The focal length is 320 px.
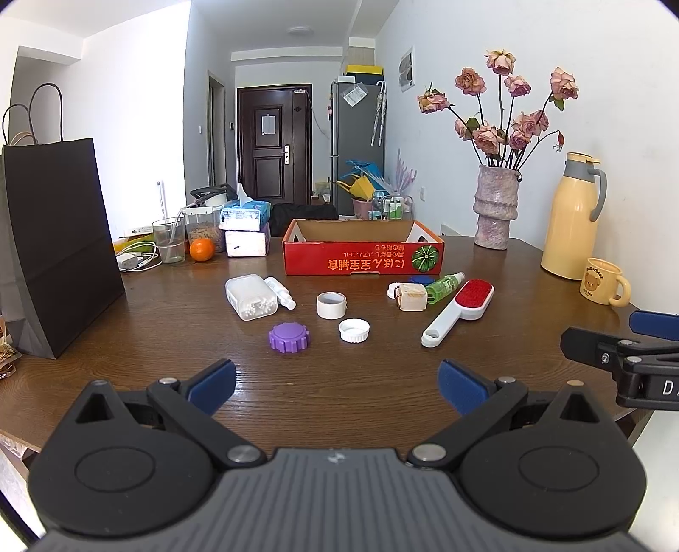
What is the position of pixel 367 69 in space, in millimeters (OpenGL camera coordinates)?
(311, 2290, -2837)

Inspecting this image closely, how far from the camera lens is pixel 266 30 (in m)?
2.97

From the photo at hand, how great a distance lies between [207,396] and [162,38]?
3.40 m

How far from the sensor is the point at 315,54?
12.305 ft

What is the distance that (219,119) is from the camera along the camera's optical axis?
11.960 ft

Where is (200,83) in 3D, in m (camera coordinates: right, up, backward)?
(-1.464, 2.125, -2.665)

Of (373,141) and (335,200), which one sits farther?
(335,200)

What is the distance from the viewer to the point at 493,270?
0.68 metres

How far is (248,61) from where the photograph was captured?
3.80 metres

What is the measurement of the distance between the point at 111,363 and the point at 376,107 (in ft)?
10.73

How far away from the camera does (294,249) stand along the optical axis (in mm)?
603

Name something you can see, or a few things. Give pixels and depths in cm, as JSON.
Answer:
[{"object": "purple cap", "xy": [289, 336], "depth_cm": 39.5}, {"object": "lint brush", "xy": [461, 311], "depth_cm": 45.5}, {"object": "table", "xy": [361, 408], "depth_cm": 30.5}, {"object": "red box", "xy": [364, 254], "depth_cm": 61.4}]

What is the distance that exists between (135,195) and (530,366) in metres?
3.24

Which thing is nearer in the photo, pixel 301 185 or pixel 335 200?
pixel 335 200

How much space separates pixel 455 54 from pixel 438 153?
64.5cm

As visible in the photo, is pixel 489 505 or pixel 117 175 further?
pixel 117 175

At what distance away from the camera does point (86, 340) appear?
38.2 centimetres

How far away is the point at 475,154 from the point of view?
1356 millimetres
